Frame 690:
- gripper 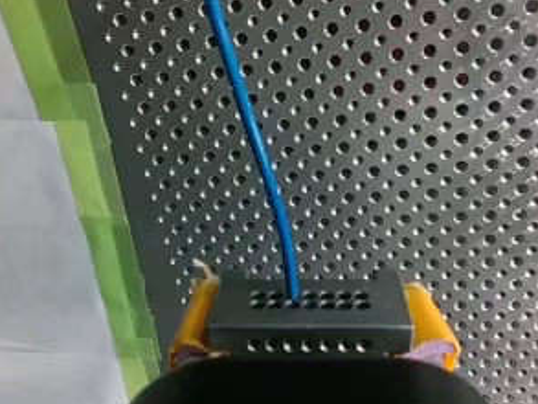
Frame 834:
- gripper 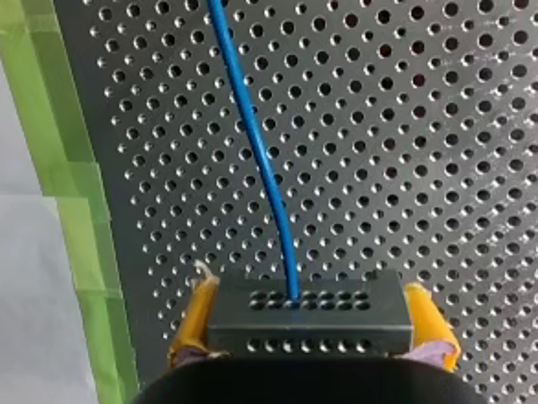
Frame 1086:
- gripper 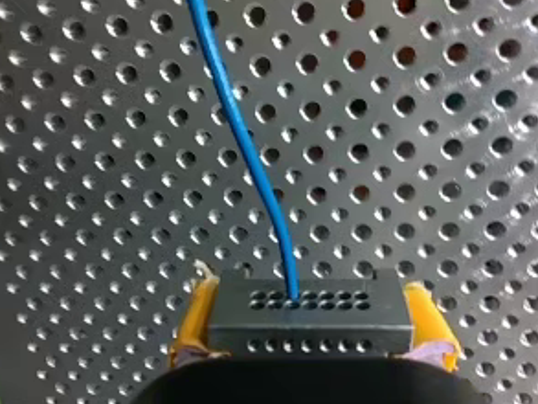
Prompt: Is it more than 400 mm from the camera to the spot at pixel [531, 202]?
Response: no

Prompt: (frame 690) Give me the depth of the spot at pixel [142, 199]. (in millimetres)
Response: 443 mm

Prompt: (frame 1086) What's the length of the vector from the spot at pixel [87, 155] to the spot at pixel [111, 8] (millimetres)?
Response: 69 mm

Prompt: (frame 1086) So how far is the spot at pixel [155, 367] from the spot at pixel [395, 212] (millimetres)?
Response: 166 mm

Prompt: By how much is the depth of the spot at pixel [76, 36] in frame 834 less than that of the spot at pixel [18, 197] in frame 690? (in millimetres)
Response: 85 mm

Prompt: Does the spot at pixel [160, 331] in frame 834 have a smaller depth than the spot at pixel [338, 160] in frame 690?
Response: no

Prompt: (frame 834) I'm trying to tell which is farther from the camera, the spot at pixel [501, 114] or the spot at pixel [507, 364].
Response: the spot at pixel [507, 364]

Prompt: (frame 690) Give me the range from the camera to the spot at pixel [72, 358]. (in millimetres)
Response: 550 mm

